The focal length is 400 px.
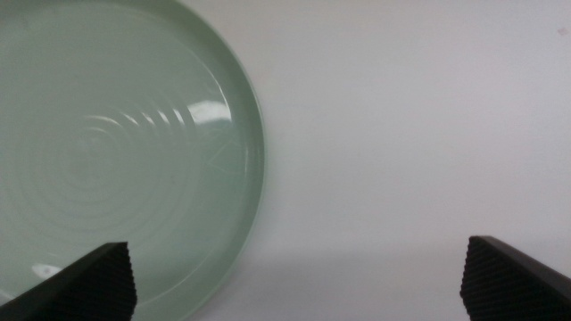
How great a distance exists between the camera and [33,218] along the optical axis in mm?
201

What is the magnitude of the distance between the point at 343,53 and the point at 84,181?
14.6cm

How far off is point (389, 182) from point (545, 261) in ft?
0.283

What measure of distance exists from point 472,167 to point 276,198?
101 mm

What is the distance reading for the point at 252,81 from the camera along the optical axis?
208 mm

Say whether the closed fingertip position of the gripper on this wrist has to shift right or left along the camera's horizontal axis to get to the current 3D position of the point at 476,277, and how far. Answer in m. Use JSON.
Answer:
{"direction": "right", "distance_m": 0.047}

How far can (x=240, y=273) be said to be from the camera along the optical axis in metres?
0.202

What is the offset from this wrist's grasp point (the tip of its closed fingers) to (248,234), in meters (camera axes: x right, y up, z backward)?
(-0.022, -0.003, -0.078)

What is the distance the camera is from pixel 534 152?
8.13 inches

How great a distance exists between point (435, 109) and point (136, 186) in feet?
0.516

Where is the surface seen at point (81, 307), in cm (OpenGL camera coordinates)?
(-4.5, -3.3, -9.3)

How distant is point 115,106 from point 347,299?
0.152 metres

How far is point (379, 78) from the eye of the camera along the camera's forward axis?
20.8cm

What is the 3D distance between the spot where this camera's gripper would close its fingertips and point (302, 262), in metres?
0.086

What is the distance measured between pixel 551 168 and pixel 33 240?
0.263m

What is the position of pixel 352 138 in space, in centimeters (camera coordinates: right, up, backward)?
(3.7, 1.2, -20.6)

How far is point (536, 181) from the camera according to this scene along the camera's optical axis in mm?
205

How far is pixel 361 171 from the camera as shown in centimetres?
20.4

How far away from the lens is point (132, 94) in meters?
0.207

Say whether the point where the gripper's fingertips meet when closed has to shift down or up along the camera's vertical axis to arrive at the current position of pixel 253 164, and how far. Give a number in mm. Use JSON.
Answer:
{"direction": "up", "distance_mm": 31}

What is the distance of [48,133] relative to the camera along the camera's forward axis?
0.205 metres

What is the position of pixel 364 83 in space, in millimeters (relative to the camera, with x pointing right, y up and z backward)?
(44, 41, -208)
